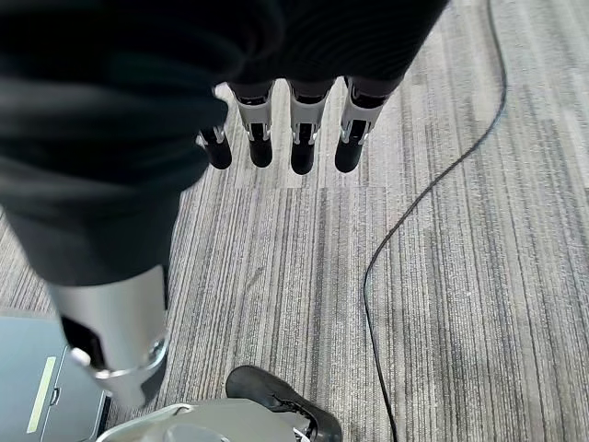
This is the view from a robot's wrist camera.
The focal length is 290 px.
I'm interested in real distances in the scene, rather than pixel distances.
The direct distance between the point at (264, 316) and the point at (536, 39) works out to 0.765 m.
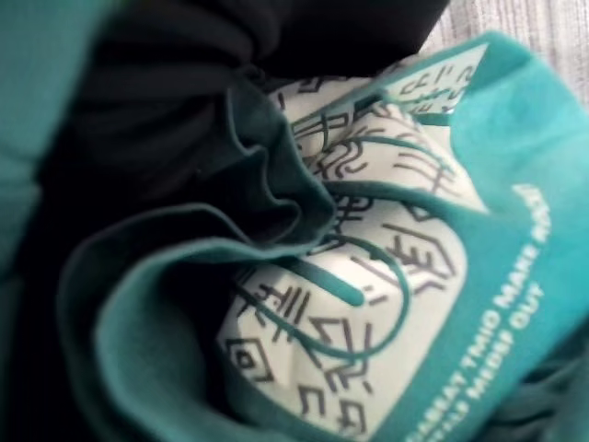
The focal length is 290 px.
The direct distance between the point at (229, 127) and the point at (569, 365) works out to 0.099 m.
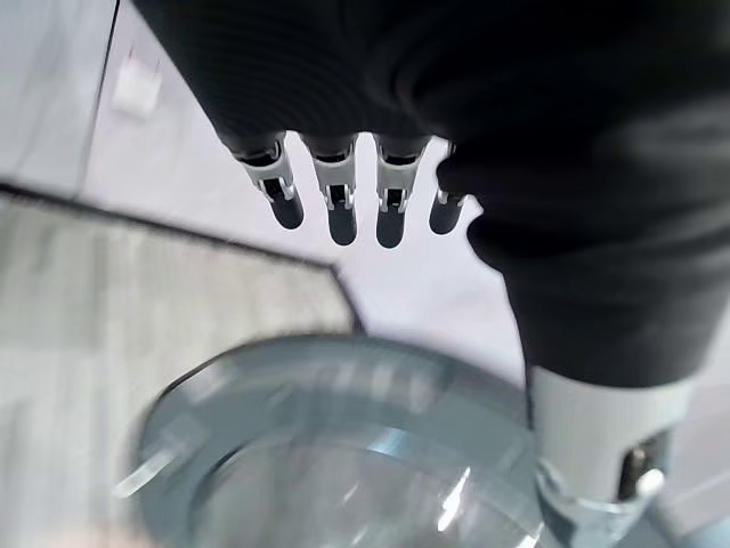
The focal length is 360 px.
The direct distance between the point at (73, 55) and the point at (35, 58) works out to 0.063 m.
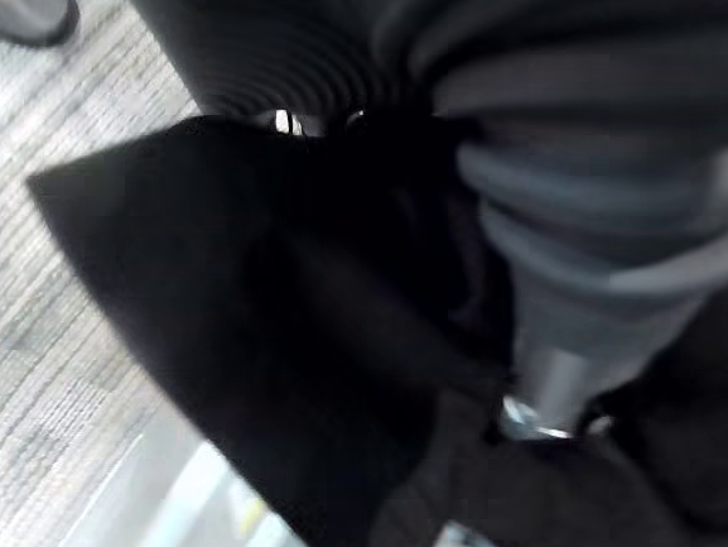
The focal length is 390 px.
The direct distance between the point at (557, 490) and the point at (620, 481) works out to 0.015 m.
